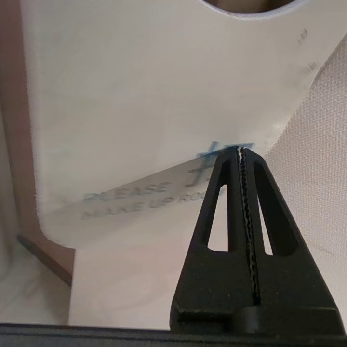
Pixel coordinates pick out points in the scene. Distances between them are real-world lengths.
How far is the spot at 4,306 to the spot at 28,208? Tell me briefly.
Estimated: 31.1 cm.

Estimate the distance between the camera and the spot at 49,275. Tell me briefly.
Somewhere near 94.4 cm.

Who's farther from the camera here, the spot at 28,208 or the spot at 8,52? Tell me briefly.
The farther one is the spot at 28,208.

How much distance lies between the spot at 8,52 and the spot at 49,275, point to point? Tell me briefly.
My estimate is 66.9 cm.

